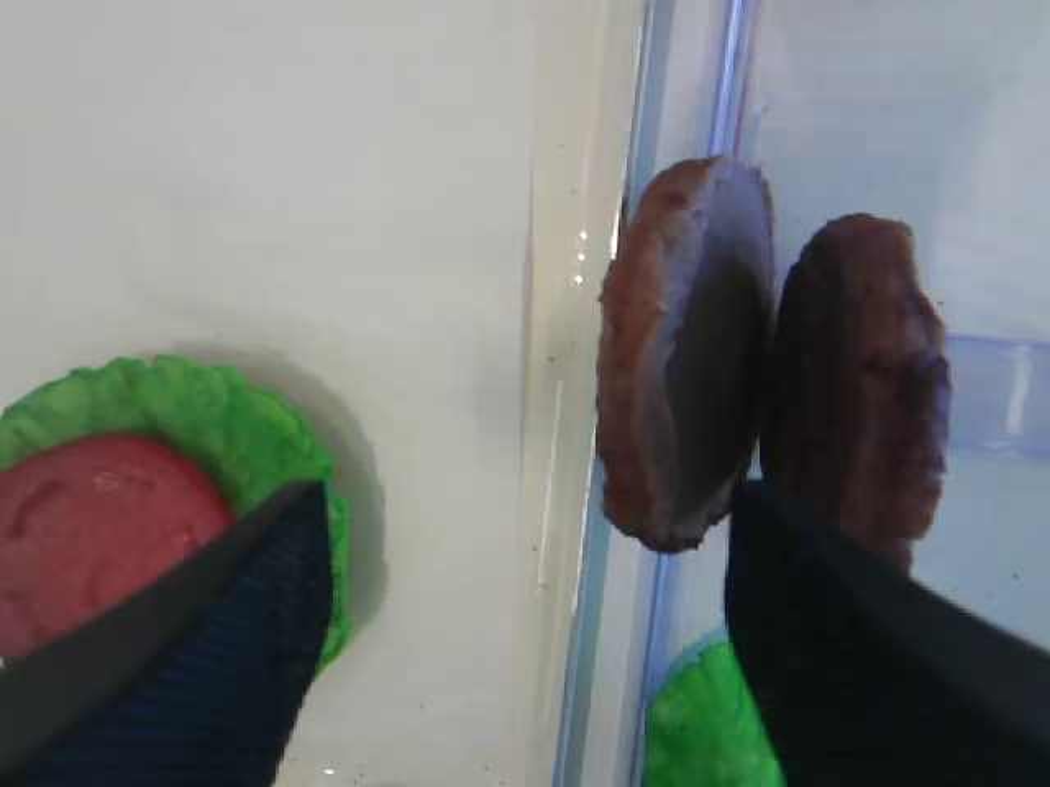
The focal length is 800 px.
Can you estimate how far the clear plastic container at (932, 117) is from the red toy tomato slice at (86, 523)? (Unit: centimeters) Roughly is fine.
26 cm.
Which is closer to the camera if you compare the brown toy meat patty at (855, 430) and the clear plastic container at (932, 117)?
The brown toy meat patty.
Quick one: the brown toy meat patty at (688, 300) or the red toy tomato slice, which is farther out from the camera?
The red toy tomato slice.
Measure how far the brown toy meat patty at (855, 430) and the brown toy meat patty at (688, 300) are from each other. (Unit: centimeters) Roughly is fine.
4 cm.
